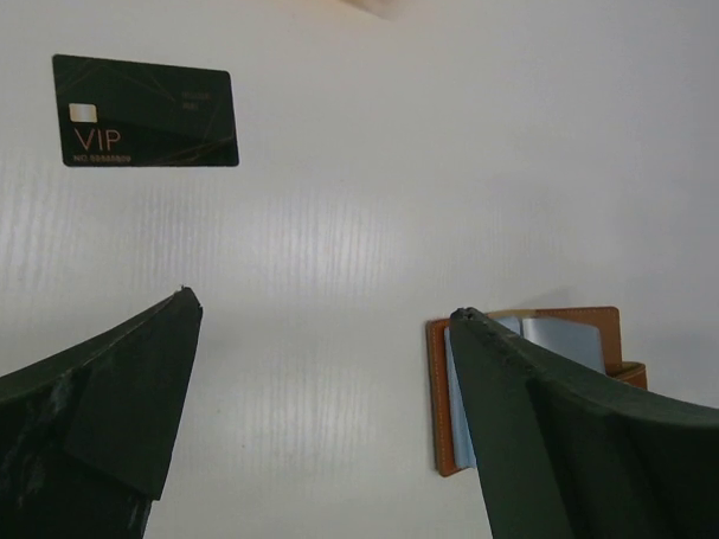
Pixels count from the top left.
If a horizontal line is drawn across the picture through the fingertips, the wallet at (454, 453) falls below it.
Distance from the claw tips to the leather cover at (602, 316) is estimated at 27 centimeters.
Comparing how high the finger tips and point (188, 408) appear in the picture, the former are higher.
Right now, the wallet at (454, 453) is 21 centimeters from the gripper tips.
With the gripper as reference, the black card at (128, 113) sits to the left.
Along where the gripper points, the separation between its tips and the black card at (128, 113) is 12 centimeters.
